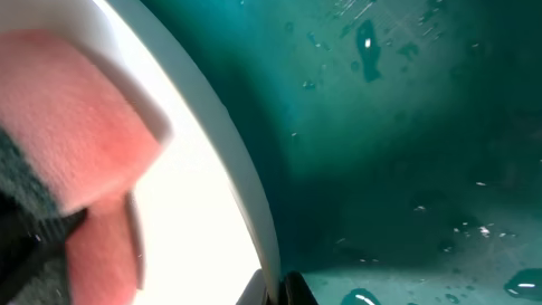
| est. distance the tray at pixel (458, 125) to the spot at (169, 112) (cm) | 7 |
| the tray at pixel (458, 125) distance from viewpoint (cm) | 7 |
| camera depth of the spot at (237, 103) (cm) | 9 |
| the spot at (91, 84) depth estimate (cm) | 9 |
| distance from camera to the spot at (303, 46) (cm) | 8 |
